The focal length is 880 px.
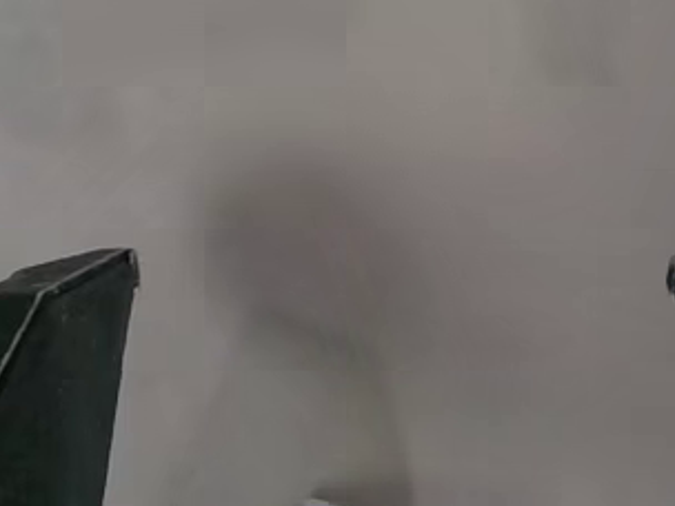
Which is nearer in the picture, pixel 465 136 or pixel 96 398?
pixel 96 398

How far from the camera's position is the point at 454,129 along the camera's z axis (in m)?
0.132

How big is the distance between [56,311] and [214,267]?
0.052 m

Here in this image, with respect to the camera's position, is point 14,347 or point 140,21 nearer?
point 14,347

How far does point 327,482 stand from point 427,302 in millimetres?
33

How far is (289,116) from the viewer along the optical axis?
12.7 cm

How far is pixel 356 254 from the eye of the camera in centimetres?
13.3

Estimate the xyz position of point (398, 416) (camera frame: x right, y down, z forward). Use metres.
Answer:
(0.010, 0.026, 0.140)

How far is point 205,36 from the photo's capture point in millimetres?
123

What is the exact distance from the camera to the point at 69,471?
0.081 meters

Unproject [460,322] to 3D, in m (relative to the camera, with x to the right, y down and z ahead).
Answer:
(0.019, 0.011, 0.138)

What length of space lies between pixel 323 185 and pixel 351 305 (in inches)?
0.75

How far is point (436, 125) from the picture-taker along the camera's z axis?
0.431 feet

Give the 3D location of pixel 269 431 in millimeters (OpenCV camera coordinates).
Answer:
(-10, 28, 138)

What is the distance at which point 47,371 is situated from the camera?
76mm

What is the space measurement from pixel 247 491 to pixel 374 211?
0.048 metres

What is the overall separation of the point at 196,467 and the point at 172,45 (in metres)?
0.064

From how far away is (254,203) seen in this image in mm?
129

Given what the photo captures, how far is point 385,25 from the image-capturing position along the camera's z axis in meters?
0.127
